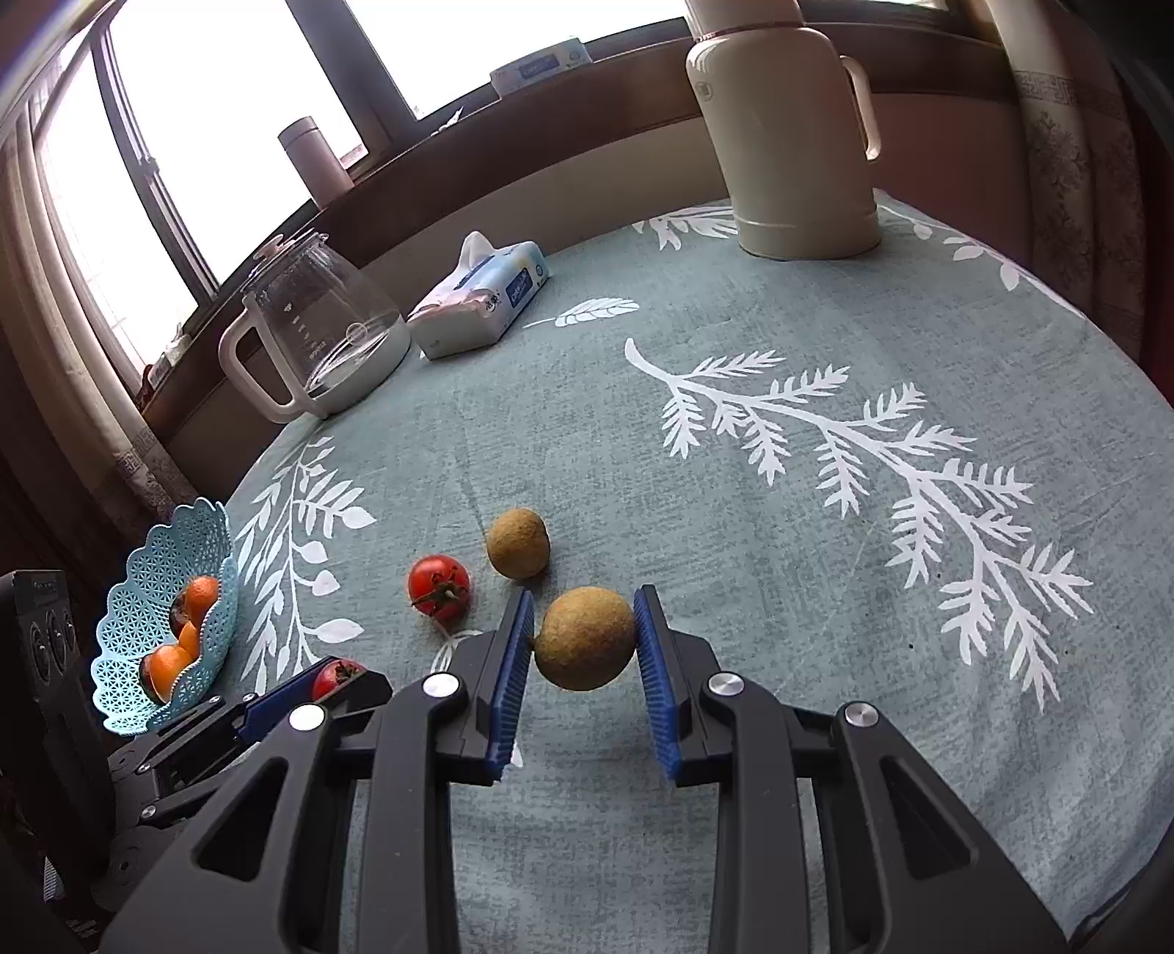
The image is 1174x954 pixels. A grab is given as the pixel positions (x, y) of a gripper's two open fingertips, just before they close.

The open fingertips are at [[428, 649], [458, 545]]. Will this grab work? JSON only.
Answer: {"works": true}

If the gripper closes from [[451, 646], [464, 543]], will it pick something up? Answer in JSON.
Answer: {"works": true}

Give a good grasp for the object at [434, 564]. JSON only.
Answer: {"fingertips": [[418, 662], [476, 531]]}

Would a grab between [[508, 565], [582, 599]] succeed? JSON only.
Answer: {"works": false, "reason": "finger_hits_object"}

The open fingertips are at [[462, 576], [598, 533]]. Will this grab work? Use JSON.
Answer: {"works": false, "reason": "blocked"}

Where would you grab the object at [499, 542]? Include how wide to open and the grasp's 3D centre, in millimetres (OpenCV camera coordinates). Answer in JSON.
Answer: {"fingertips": [[480, 566], [575, 537]], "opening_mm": 45, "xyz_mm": [-24, 28, 183]}

